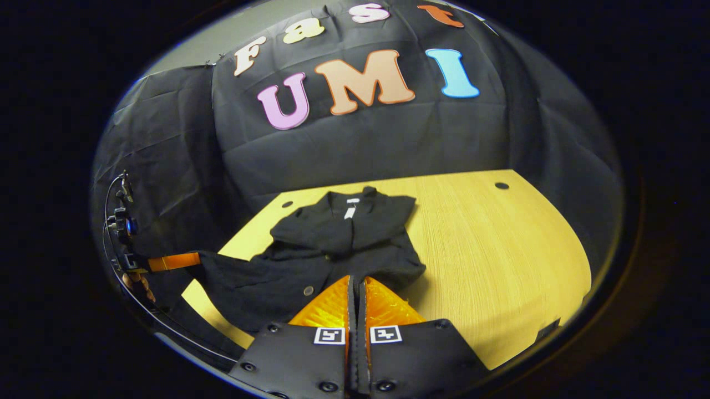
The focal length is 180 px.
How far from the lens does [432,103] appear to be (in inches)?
20.87

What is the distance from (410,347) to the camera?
0.05 meters

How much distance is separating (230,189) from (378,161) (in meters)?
0.99

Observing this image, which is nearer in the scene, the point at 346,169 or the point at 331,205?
the point at 331,205

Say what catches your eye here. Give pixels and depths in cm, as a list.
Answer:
- table [488,249]: 28.5 cm
- garment [338,233]: 41.8 cm

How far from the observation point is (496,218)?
1.148ft

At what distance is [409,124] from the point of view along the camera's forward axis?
0.62m

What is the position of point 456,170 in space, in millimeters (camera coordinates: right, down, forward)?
(440, -222, 658)

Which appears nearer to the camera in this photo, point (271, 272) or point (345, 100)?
point (271, 272)

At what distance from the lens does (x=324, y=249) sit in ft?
1.24

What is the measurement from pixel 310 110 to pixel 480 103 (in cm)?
72.9

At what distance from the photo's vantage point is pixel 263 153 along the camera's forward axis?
86.9 centimetres

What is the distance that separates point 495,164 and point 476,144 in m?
0.13

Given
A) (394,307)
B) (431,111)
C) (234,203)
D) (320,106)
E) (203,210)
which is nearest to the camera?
(394,307)

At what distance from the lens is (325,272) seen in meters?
0.34

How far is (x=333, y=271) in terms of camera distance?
1.136ft

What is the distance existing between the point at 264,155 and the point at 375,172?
0.61 meters

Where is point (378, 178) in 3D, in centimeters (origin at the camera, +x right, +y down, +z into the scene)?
(11.9, -19.6, 79.3)
